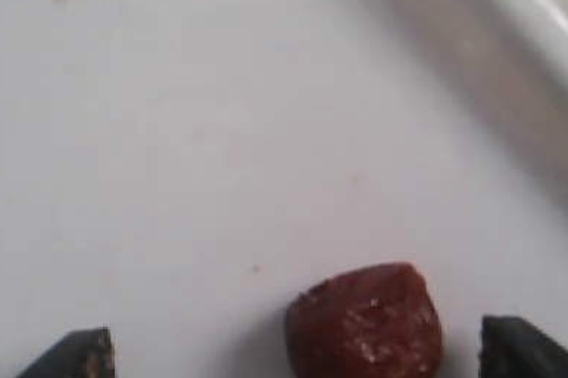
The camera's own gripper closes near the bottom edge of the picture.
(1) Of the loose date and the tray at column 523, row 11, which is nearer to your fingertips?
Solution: The loose date.
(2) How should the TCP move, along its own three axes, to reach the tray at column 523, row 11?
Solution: 0.036 m right, 0.057 m up, 0.017 m forward.
